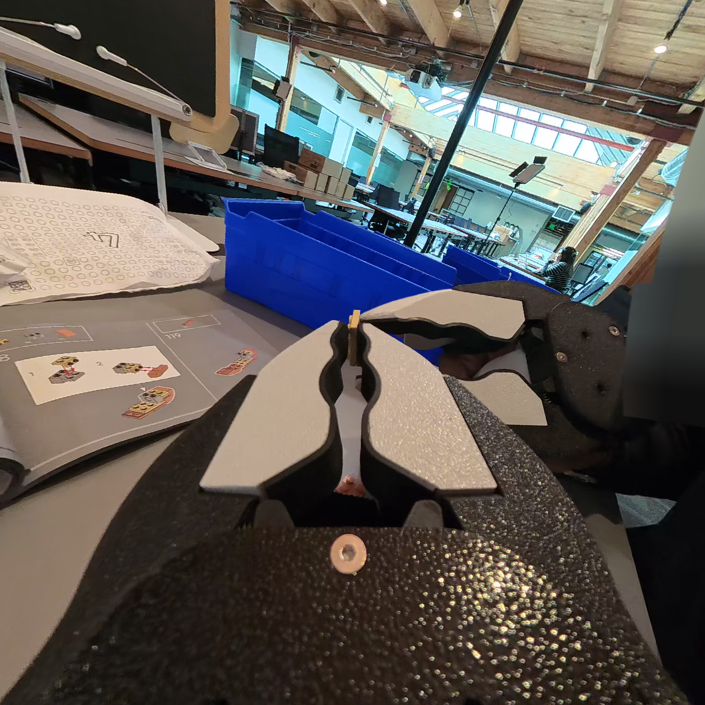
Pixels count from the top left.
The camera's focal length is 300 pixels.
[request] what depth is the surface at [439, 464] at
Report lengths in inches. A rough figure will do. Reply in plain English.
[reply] The camera is separated from the surface at [439, 464] by 3 in.
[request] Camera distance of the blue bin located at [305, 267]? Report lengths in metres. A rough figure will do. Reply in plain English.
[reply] The blue bin located at [305, 267] is at a depth of 0.32 m.
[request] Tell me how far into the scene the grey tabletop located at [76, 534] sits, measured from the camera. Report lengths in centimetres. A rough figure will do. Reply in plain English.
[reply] Looking through the camera, the grey tabletop located at [76, 534] is about 13 cm away.
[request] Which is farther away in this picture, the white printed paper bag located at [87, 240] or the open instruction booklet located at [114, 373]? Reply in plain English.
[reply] Between the white printed paper bag located at [87, 240] and the open instruction booklet located at [114, 373], the object deeper in the scene is the white printed paper bag.
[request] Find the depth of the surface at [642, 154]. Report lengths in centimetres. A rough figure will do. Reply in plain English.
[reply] From where the picture was taken, the surface at [642, 154] is about 441 cm away.
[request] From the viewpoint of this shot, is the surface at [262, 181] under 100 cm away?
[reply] No
